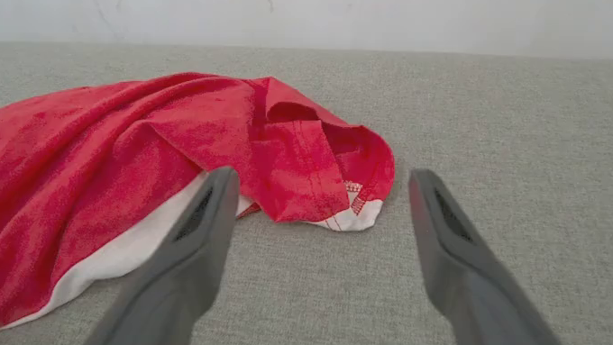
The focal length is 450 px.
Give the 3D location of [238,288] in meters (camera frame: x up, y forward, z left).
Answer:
(-0.057, 0.230, 0.034)

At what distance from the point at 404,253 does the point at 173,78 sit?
0.584 feet

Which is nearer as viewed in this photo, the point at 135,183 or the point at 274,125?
the point at 135,183

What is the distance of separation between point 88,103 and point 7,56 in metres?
0.310

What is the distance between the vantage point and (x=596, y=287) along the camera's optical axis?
0.215 m

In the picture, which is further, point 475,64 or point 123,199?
point 475,64

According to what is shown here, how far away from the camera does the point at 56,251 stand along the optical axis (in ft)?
0.768

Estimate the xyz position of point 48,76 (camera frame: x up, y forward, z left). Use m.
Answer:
(0.093, 0.427, 0.249)

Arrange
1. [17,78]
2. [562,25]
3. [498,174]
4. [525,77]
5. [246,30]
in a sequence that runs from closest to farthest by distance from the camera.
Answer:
[498,174] → [525,77] → [17,78] → [562,25] → [246,30]

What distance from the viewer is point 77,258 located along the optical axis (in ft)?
0.759

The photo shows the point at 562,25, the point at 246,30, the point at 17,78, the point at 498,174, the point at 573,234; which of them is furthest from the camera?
the point at 246,30

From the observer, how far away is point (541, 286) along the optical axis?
0.713 ft

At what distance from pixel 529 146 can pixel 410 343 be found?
0.544ft

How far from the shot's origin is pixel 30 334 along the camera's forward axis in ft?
0.740

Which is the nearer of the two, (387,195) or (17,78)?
(387,195)

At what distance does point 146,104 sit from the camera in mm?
260

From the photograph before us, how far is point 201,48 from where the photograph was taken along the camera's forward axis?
46.7 cm

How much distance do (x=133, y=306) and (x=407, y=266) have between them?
177mm

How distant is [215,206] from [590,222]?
0.759 ft

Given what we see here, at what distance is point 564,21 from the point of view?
20.03 inches

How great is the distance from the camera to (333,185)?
0.823 ft

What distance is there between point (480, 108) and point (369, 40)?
11.24 inches

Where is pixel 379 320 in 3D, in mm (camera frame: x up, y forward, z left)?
(-68, 213, -33)
